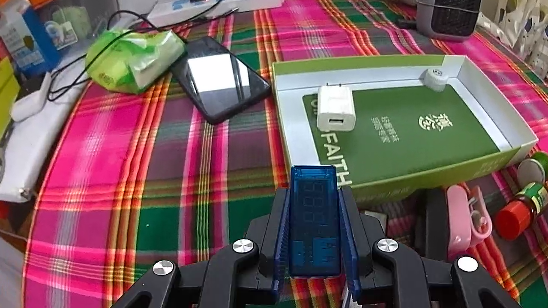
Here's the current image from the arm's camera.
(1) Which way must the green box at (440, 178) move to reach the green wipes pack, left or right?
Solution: Left
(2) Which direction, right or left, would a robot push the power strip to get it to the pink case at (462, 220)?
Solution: Right
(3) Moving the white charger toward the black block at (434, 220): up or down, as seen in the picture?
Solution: Down
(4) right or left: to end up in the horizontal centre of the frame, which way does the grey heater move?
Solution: Left
